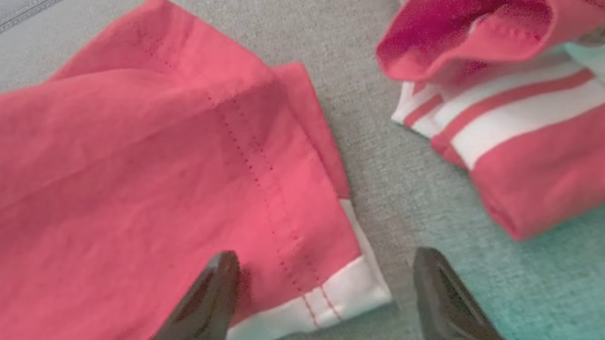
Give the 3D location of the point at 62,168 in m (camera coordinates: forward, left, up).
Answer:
(0.124, 0.066, 0.000)

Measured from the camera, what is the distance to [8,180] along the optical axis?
0.124 meters

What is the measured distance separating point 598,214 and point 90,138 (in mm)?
130

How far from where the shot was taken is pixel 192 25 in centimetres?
14.8

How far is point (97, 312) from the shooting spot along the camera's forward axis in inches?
4.38

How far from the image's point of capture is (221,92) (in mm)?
122

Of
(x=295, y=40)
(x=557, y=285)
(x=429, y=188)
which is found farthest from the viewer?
(x=295, y=40)

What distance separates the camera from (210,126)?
12.1 centimetres

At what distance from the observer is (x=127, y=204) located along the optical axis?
0.122m

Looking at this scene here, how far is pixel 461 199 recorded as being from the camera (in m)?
0.107

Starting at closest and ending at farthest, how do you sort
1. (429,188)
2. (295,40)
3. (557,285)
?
(557,285)
(429,188)
(295,40)

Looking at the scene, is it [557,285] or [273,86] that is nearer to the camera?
[557,285]

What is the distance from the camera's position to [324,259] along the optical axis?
0.101 meters

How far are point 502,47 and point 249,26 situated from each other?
0.376ft

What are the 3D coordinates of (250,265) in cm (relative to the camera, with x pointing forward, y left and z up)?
(10.6, 1.3, -2.4)

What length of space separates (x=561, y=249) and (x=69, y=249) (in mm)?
126

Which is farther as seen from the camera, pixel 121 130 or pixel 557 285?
pixel 121 130

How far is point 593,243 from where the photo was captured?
0.299 feet

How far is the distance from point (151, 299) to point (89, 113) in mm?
54

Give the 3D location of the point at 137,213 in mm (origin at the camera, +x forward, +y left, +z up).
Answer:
(121, 45, -12)

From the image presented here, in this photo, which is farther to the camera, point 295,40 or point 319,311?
point 295,40

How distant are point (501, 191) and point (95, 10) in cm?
25.9

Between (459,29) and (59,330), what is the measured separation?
131mm
